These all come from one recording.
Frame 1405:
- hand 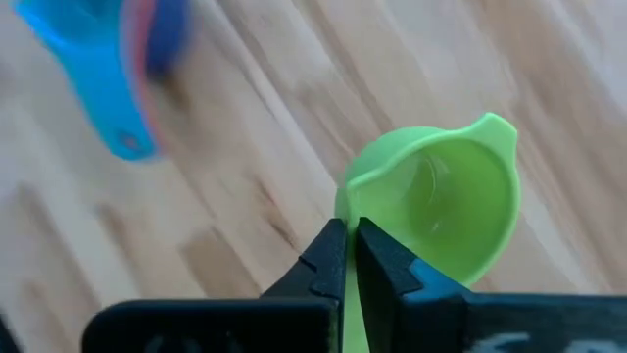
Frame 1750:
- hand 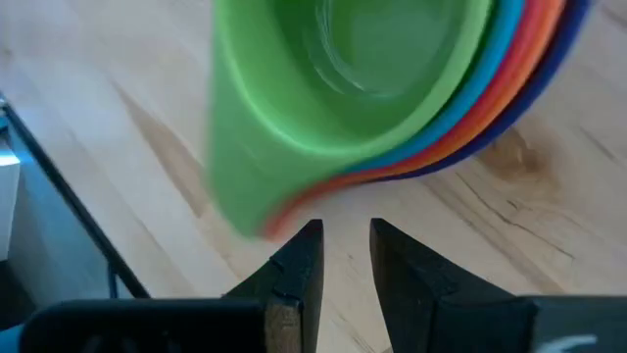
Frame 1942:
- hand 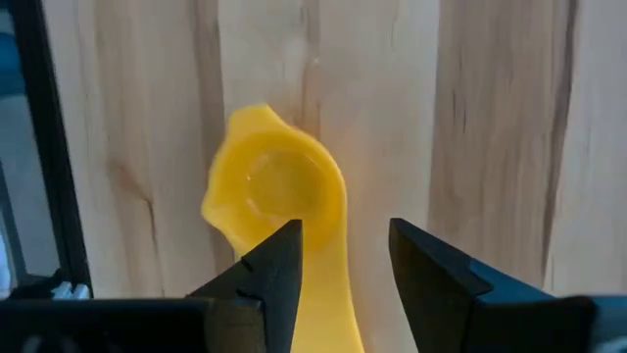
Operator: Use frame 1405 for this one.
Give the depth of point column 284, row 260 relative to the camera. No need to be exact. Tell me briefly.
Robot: Point column 284, row 260 is at a depth of 229mm.
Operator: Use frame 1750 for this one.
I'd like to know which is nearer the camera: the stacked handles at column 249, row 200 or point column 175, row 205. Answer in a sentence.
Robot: Of the stacked handles at column 249, row 200 and point column 175, row 205, the shallower in depth is the stacked handles at column 249, row 200.
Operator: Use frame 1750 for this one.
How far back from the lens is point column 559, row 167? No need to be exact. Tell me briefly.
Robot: Point column 559, row 167 is at a depth of 110mm.
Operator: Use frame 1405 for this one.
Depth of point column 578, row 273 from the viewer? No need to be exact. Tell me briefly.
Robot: From the lens, point column 578, row 273 is about 194mm away.
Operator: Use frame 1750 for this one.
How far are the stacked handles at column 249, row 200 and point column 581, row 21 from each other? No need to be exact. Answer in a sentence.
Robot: The actual distance between the stacked handles at column 249, row 200 and point column 581, row 21 is close to 160mm.
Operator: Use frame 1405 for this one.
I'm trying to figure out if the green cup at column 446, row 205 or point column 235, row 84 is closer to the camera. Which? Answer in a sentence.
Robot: The green cup at column 446, row 205 and point column 235, row 84 differ in depth, and the closer of them is the green cup at column 446, row 205.
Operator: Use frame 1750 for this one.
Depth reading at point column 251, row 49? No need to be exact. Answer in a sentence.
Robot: The distance between the lens and point column 251, row 49 is 139mm.
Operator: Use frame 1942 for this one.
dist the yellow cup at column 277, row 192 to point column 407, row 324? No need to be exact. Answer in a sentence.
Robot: The estimated distance from point column 407, row 324 to the yellow cup at column 277, row 192 is 82mm.
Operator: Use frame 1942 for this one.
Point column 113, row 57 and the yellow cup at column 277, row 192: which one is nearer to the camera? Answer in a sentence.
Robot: Weighing point column 113, row 57 against the yellow cup at column 277, row 192 for camera distance, the nearer is the yellow cup at column 277, row 192.
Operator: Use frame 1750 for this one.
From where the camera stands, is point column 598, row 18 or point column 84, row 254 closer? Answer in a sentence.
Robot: Point column 598, row 18 and point column 84, row 254 differ in depth, and the closer of them is point column 598, row 18.
